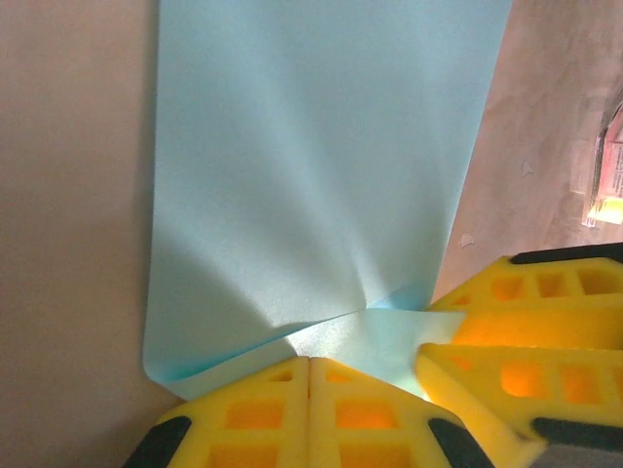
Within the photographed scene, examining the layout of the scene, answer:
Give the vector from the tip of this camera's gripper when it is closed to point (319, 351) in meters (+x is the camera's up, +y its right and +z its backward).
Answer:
(0.006, 0.003, -0.002)

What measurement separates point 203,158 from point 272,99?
0.016 meters

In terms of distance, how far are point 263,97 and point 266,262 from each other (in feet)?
0.101

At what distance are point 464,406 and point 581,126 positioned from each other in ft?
0.601

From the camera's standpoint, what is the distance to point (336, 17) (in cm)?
7.0

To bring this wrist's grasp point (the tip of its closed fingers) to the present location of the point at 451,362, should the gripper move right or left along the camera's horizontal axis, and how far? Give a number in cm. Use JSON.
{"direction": "right", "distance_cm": 4.0}

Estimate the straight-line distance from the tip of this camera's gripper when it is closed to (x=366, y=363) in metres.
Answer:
0.025

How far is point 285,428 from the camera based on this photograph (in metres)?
0.061

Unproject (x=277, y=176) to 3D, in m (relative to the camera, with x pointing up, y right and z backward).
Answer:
(0.011, -0.005, -0.072)

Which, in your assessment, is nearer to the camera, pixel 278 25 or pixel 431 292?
pixel 278 25

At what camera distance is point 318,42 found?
0.069m

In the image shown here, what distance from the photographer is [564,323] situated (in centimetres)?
10.8

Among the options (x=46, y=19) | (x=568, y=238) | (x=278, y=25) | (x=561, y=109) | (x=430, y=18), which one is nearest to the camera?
(x=46, y=19)

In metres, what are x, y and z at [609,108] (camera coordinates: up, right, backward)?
(0.080, 0.189, -0.235)

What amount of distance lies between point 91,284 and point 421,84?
0.275 feet

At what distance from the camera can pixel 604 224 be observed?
349 millimetres

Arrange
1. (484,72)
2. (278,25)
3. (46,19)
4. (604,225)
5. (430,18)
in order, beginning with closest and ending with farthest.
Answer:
(46,19) → (278,25) → (430,18) → (484,72) → (604,225)

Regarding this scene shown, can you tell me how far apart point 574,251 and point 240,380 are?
111 millimetres

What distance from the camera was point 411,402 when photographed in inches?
2.73

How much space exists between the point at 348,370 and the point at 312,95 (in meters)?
0.057

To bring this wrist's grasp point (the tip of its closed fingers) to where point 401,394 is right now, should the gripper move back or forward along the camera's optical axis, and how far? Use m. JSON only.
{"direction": "back", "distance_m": 0.022}

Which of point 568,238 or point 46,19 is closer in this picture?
point 46,19

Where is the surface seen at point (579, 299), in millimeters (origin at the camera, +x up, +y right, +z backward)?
(-18, 78, -107)

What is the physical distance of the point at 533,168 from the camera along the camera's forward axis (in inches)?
6.72

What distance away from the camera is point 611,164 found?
259mm

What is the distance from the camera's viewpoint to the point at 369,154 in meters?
0.088
